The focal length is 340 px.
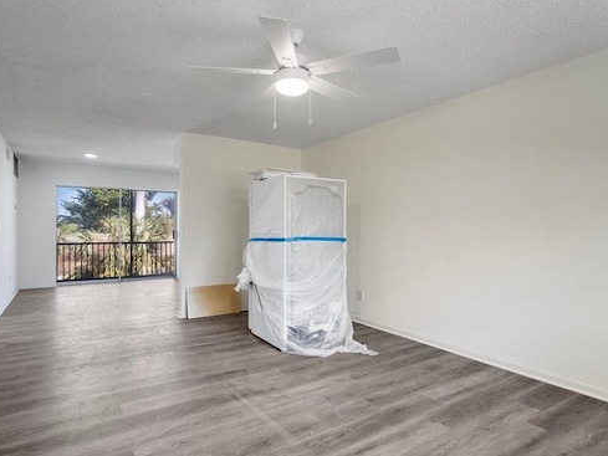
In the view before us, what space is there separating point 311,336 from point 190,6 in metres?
2.78

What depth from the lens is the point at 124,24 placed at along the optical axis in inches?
76.7

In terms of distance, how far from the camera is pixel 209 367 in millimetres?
2722

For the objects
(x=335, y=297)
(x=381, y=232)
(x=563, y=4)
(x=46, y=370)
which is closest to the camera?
(x=563, y=4)

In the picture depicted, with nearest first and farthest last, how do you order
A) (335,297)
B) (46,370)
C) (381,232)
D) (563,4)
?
(563,4), (46,370), (335,297), (381,232)

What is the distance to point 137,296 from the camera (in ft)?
18.0

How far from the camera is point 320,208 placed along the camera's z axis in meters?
3.51

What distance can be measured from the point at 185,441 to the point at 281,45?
7.22ft

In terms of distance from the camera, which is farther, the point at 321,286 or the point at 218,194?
the point at 218,194

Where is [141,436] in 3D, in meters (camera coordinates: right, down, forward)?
(-0.90, 1.15, 1.74)

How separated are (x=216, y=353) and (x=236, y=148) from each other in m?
2.81

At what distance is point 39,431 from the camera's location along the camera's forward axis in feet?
5.65

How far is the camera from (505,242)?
2.97 m

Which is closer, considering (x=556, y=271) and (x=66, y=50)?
(x=66, y=50)

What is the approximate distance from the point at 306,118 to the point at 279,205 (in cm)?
114

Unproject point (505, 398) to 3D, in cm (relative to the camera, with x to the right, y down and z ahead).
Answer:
(136, 117, 244)

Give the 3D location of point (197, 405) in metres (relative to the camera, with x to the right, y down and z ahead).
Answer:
(-0.70, 1.16, 2.11)

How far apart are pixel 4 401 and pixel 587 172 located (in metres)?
4.25

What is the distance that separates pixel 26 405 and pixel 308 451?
5.98 ft

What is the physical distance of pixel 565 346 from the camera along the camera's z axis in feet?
8.67

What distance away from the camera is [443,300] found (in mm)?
3385

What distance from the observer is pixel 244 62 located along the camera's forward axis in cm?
248

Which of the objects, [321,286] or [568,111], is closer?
[568,111]
